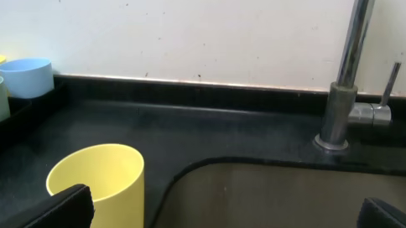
> Compute the depth of the surface at (x=324, y=107) in camera coordinates. Roughly is fine. Tell me briefly.
0.46m or so.
> Please compare the faucet @ (x=351, y=65) and the surface at (x=313, y=54) and say which is nearer to the camera. Tell me briefly.
The faucet @ (x=351, y=65) is nearer the lens.
> Determine the distance from the surface at (x=34, y=98) to the faucet @ (x=351, y=65). Roughly is fine. Tell me briefly.
Looks like 0.48m.
